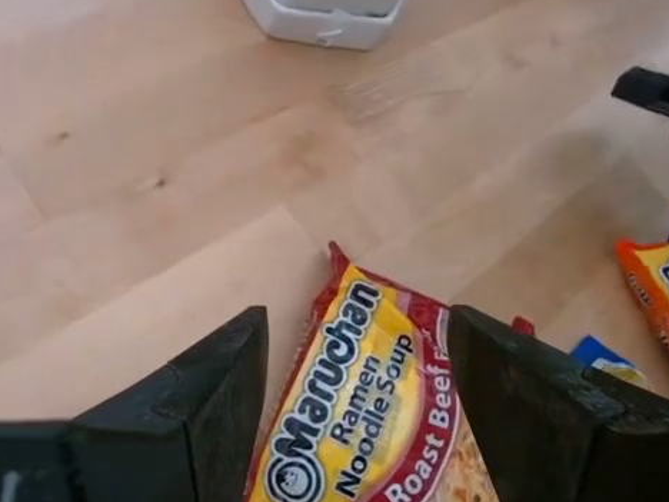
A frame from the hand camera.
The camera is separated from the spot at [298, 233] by 235 millimeters.
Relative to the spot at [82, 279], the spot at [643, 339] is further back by 91 millimeters.
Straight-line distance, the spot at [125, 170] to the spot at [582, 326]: 265 millimeters.
